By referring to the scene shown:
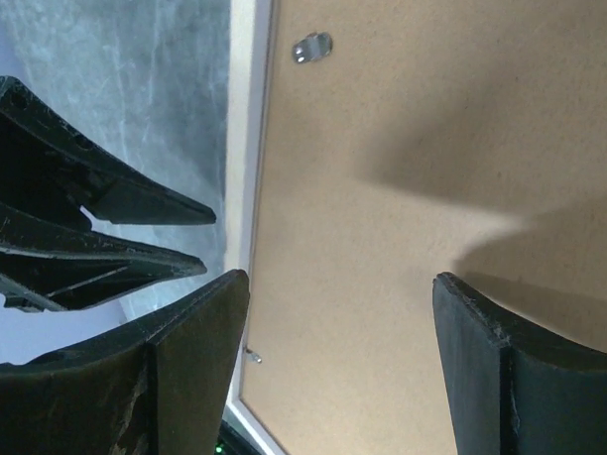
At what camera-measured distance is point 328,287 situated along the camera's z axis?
22.1 cm

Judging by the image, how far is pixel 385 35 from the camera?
14.0cm

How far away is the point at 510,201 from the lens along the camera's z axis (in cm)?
12.6

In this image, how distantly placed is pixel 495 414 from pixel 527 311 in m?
0.066

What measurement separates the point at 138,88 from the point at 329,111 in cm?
19.6

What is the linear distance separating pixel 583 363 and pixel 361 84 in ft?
0.393

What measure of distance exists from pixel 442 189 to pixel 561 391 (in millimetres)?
99

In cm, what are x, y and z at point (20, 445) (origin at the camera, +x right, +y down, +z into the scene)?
(-3.5, 2.7, 5.8)

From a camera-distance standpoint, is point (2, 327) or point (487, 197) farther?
point (2, 327)

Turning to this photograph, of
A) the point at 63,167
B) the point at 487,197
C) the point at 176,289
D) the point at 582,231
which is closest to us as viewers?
the point at 582,231

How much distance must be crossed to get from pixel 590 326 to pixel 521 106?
0.069m

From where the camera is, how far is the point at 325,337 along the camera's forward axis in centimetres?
24.3

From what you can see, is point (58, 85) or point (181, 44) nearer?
point (181, 44)

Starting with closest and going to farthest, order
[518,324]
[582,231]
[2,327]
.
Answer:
[518,324] < [582,231] < [2,327]

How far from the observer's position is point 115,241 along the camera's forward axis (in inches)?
9.32

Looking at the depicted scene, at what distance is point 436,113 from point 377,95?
0.082 ft

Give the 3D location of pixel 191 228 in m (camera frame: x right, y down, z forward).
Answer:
(-0.085, 0.001, 0.346)

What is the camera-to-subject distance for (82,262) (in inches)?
9.76

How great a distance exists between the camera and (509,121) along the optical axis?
0.117 m

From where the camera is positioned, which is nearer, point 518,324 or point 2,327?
point 518,324

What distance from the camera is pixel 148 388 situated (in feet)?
0.273

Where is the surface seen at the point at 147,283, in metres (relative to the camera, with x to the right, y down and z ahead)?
(-0.091, 0.033, 0.265)

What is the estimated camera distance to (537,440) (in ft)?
0.202
